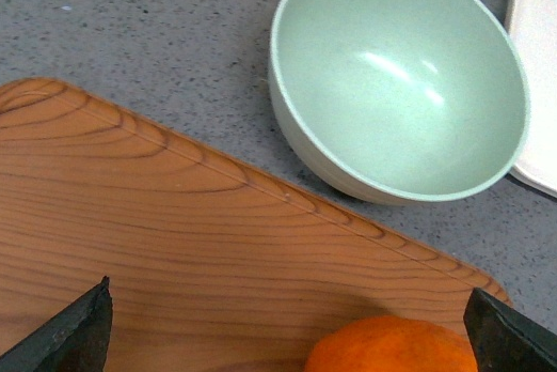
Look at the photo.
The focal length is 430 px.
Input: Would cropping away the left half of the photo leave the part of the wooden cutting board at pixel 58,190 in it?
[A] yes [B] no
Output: B
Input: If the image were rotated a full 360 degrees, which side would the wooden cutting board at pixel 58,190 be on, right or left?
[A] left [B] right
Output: A
